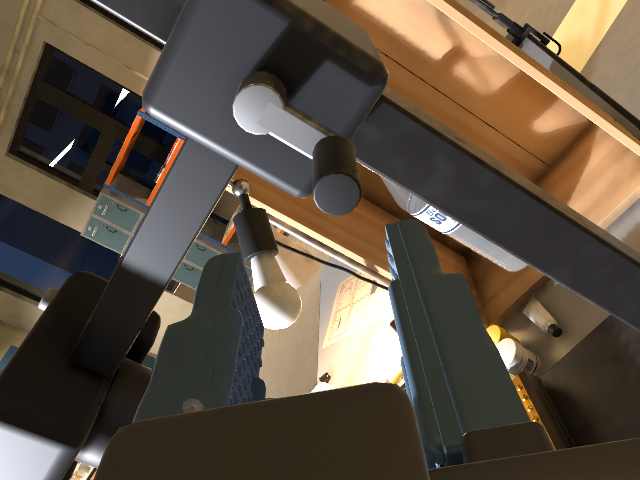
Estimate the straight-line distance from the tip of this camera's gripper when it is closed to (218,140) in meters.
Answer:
0.11

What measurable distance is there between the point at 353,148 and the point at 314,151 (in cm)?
1.7

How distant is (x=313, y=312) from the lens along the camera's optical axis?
12.632 ft

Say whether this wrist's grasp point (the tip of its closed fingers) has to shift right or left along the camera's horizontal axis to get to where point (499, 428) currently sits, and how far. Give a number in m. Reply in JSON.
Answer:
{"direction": "right", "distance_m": 0.027}

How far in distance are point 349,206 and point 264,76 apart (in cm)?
6.8

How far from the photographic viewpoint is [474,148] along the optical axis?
0.30 metres

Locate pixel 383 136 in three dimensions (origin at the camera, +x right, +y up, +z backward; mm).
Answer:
(32, 53, -280)

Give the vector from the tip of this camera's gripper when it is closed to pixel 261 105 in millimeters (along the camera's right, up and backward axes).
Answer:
(-23, 64, -57)

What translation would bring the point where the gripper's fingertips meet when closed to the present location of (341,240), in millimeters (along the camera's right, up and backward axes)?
(30, 10, -610)

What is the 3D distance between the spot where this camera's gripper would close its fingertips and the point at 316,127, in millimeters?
84

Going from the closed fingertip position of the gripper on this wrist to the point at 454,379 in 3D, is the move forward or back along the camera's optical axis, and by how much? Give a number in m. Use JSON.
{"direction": "back", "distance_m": 0.063}

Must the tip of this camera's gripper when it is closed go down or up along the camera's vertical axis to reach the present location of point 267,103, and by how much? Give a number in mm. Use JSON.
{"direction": "up", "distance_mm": 64}

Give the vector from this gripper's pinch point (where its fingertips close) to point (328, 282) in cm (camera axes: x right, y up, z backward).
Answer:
(2.4, -11.2, -143.4)

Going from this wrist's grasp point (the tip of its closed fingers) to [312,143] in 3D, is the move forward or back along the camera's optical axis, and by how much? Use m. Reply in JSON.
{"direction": "forward", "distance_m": 0.065}

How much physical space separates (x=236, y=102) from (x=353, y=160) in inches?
2.03

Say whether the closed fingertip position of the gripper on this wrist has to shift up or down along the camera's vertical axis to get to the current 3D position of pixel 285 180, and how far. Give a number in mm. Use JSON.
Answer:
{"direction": "up", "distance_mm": 39}

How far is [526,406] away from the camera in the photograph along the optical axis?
2.010 feet

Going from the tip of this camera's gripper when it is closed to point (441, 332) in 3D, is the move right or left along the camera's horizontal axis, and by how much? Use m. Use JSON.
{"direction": "right", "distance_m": 0.023}

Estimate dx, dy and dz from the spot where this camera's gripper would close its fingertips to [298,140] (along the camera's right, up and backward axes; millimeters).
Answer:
(-9, 51, -65)

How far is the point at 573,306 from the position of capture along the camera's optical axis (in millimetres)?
717
